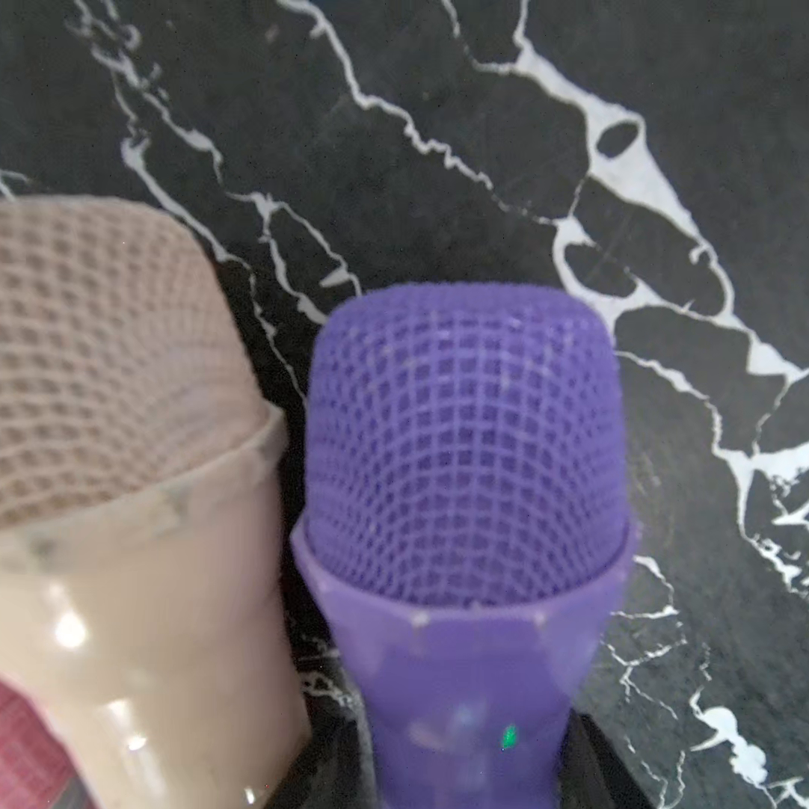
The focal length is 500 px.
Query: Left of the end effector or right of it, where's the beige microphone?
Result: left
Query: From this vantage point, how far off is the beige microphone?
Result: around 5.3 centimetres
